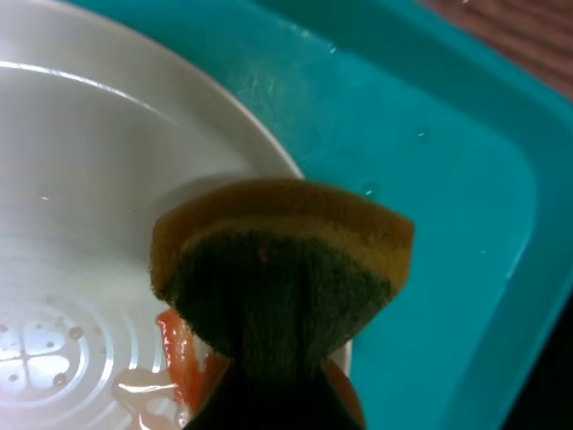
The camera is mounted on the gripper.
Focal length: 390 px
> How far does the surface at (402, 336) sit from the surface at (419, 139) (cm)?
approx. 7.5 cm
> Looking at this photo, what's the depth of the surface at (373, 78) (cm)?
approx. 12.4 cm
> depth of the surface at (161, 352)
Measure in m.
approx. 0.122 m
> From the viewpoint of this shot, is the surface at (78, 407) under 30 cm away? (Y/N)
Y
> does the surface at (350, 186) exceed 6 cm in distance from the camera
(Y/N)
Y
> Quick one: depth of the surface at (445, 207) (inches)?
approx. 5.6 in
